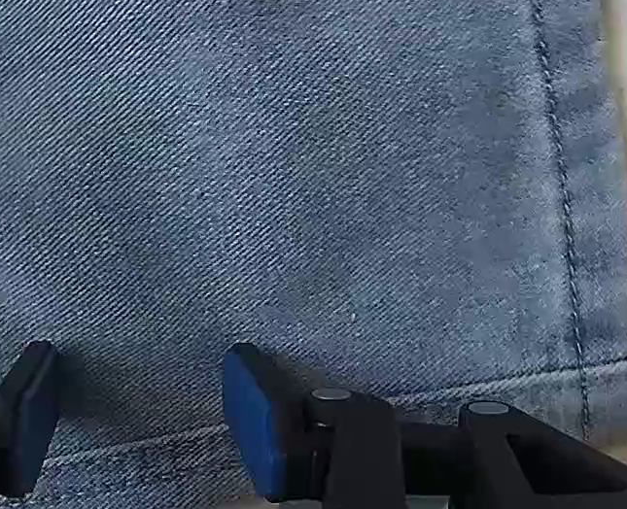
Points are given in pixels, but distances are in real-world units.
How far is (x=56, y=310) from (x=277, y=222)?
5.1 centimetres

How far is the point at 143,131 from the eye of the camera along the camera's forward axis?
0.468ft

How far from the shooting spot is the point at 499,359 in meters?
0.160

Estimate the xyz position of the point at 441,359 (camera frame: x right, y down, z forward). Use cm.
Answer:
(2.9, 2.3, 15.9)

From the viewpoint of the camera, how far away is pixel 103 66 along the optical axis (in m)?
0.139

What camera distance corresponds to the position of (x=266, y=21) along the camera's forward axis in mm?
141

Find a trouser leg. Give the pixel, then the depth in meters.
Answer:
(17, 66), 0.138 meters

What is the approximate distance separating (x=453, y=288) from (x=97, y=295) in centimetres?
7.6

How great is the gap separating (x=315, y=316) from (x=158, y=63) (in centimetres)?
6.2

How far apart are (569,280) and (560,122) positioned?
3.5cm

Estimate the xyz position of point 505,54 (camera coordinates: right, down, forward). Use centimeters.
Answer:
(4.2, -4.1, 14.6)

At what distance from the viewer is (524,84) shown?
14.8 cm

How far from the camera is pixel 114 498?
137mm

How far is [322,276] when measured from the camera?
5.98 inches

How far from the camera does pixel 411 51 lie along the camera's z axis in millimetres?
144
